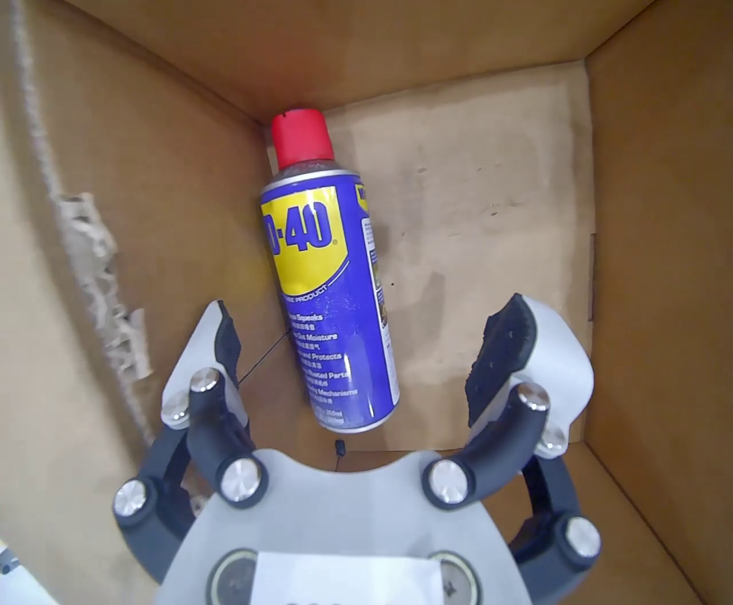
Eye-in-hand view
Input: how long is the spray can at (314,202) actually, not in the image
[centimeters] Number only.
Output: 20.1
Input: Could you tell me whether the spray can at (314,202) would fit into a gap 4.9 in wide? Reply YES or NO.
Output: YES
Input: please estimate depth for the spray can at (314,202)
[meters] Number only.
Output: 0.146
